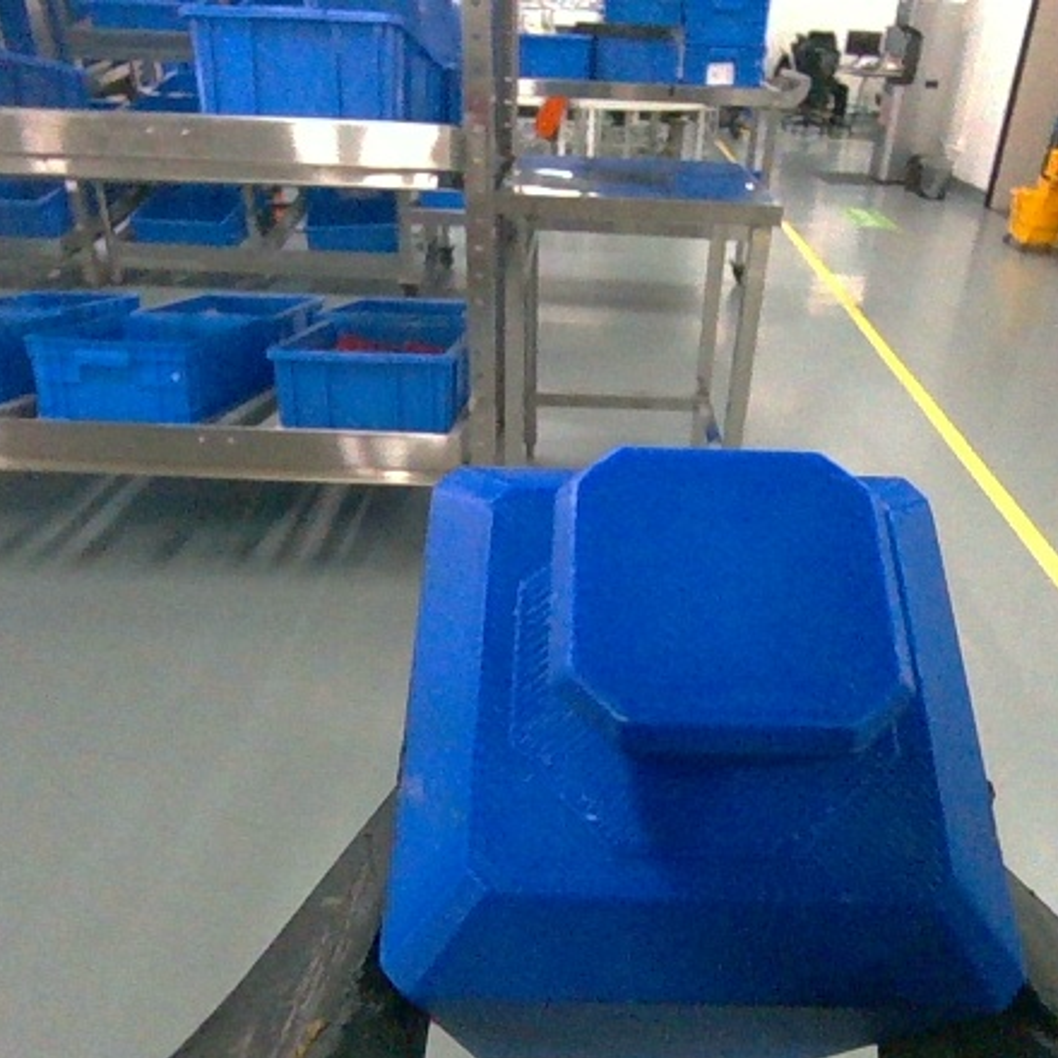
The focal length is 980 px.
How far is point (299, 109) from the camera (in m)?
1.595
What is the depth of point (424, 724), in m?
0.072
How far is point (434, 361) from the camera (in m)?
1.847
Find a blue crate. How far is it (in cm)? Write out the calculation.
Pixel: (328, 385)
Edge pixels: (275, 367), (465, 367)
Size in the image = 465 − 275 = 190 px
True size ≈ 36.4 cm
Depth = focal length × true size ÷ size in the image = 980 × 36.4 ÷ 190 = 187.7 cm
